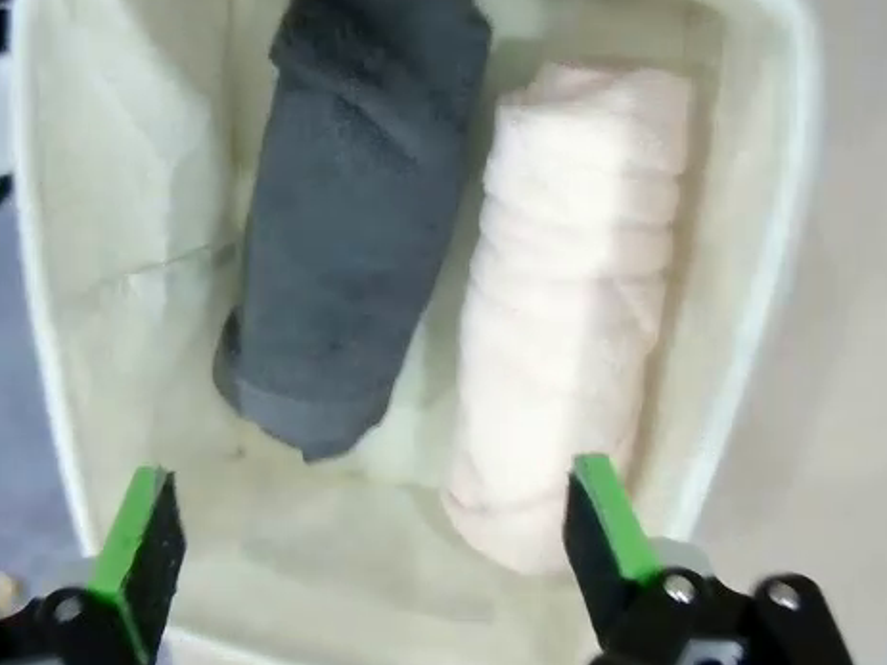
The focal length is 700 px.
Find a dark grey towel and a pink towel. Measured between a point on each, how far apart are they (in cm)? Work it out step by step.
Dark grey towel: at (378, 52), depth ≈ 22.1 cm
Pink towel: at (562, 313), depth ≈ 23.9 cm
Gap across the image ≈ 10.8 cm
Depth gap = 23.9 - 22.1 = 1.8 cm
Straight-line distance = √(gap across the image² + depth gap²) = √(10.8² + 1.8²) = 10.9 cm
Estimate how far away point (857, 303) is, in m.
0.271
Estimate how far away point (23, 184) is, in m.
0.205
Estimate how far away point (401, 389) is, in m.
0.347
